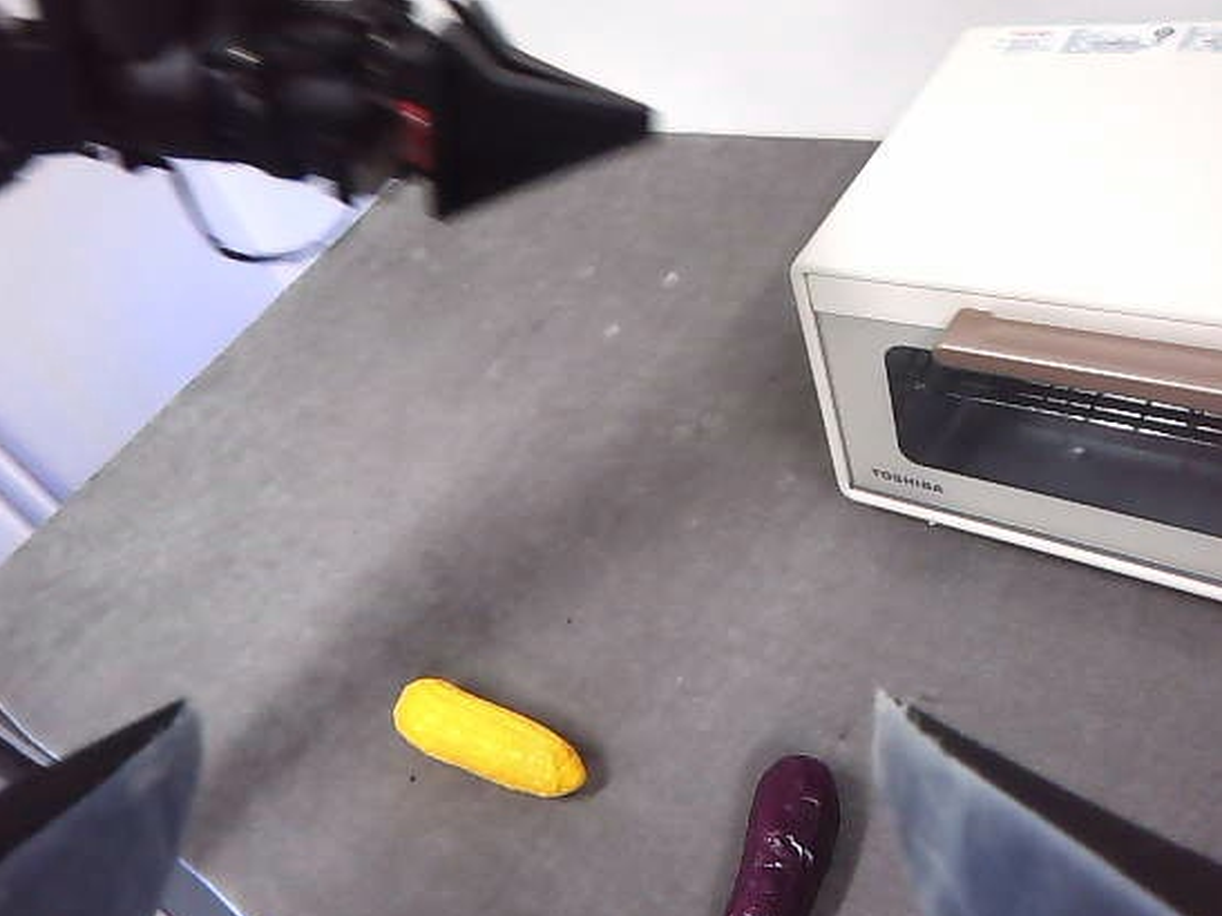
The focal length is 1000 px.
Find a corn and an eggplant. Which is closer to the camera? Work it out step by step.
Corn: pixel (488, 740), depth ≈ 57.2 cm
Eggplant: pixel (771, 881), depth ≈ 46.8 cm
Compare the depths: 46.8 < 57.2
Closer: eggplant
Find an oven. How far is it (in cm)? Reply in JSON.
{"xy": [1035, 289], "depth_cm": 41.7}
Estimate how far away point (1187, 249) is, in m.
0.40
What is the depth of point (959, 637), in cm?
55.3
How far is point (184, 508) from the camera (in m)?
0.88
